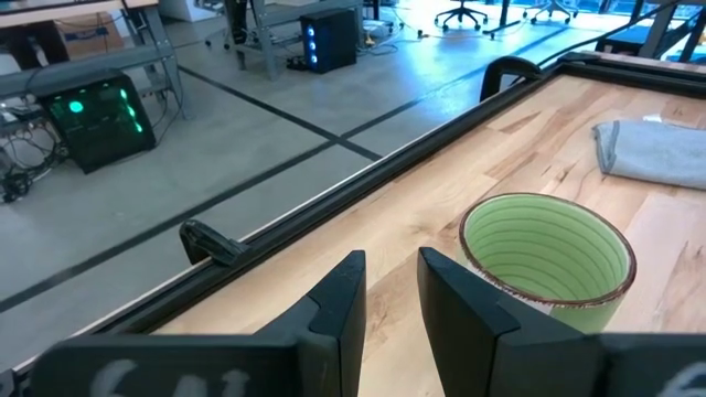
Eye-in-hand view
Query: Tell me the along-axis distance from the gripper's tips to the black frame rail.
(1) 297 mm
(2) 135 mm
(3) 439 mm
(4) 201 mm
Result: 2
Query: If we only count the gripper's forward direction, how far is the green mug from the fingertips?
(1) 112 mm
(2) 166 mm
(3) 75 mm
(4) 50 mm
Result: 1
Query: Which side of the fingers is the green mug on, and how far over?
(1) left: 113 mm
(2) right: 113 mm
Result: 2
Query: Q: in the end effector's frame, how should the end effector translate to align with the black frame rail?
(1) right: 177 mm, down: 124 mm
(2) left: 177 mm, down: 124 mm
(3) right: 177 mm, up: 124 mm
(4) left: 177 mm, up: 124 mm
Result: 2
